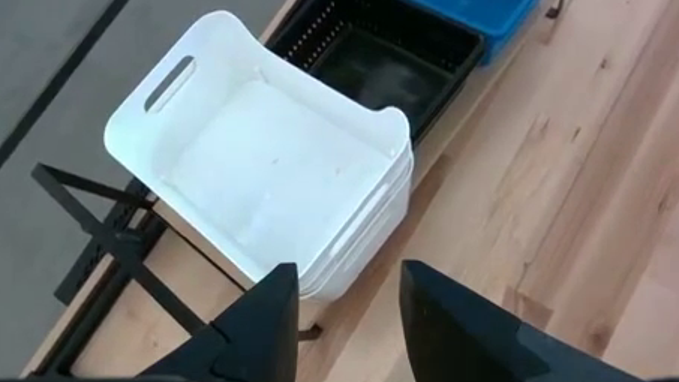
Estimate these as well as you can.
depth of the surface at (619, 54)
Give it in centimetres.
48.1

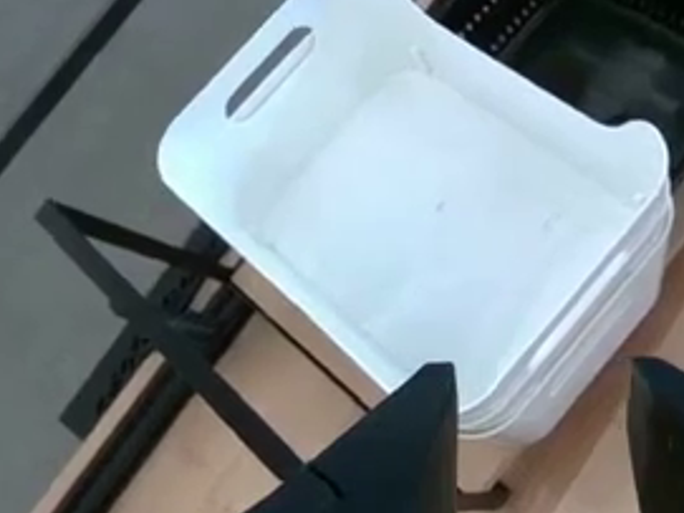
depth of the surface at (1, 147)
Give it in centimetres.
200.6

